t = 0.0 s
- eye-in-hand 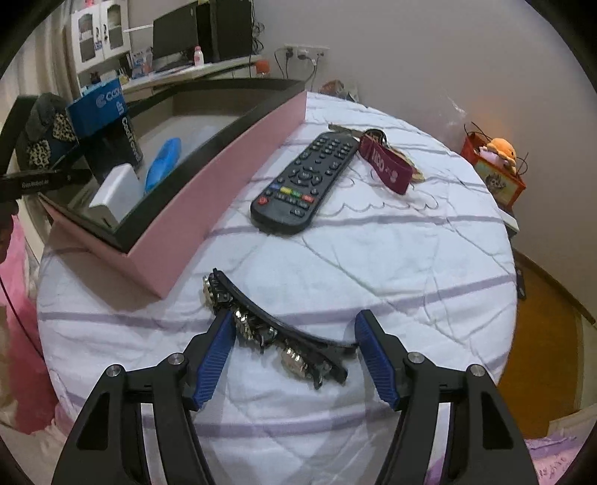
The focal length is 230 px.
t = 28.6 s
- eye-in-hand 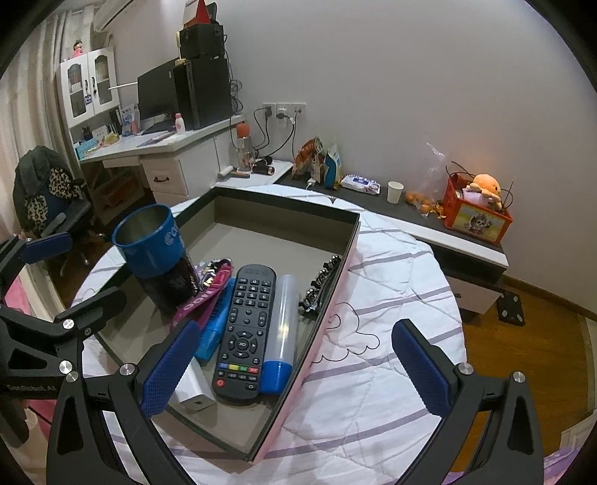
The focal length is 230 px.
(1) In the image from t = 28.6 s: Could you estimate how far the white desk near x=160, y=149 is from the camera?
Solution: 789mm
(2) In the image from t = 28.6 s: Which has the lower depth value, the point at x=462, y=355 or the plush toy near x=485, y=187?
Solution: The point at x=462, y=355
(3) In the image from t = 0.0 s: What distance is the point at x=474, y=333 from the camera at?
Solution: 107mm
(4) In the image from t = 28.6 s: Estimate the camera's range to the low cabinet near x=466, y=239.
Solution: 794mm
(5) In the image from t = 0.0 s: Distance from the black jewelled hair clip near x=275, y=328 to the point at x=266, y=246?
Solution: 59mm
